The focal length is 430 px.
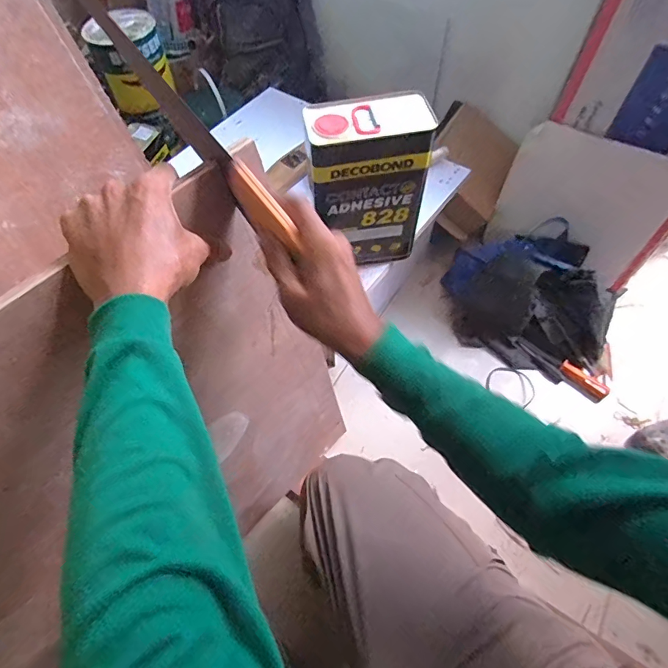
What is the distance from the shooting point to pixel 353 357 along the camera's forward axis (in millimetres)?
400

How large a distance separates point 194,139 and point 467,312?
0.761 meters

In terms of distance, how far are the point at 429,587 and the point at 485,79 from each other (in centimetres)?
199.2

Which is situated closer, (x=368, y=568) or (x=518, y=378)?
(x=368, y=568)

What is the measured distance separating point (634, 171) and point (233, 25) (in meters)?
1.061

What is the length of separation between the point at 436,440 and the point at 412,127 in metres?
0.393

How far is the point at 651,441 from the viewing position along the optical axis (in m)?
0.849

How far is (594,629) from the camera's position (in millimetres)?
727

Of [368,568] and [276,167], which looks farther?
[276,167]

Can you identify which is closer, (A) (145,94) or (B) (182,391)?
(B) (182,391)

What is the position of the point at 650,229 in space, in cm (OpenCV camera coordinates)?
(67.6, -22.4, 96.4)

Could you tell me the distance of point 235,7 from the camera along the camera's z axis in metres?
1.156

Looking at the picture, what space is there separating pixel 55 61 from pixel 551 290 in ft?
3.131

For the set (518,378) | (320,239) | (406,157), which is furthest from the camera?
(518,378)

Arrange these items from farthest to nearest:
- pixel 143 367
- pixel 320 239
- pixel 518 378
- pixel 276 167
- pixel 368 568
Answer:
pixel 518 378
pixel 276 167
pixel 368 568
pixel 320 239
pixel 143 367

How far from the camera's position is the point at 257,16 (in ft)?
3.836

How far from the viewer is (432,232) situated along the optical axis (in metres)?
1.063

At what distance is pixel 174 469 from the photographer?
0.870 feet

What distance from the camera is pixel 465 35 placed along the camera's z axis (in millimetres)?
1789

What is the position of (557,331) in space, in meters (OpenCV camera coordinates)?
(0.482, -0.005, 0.961)

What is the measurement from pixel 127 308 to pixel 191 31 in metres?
1.155

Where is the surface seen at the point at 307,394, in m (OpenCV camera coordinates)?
(-0.045, 0.100, 0.717)

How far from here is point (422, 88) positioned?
2.031 m
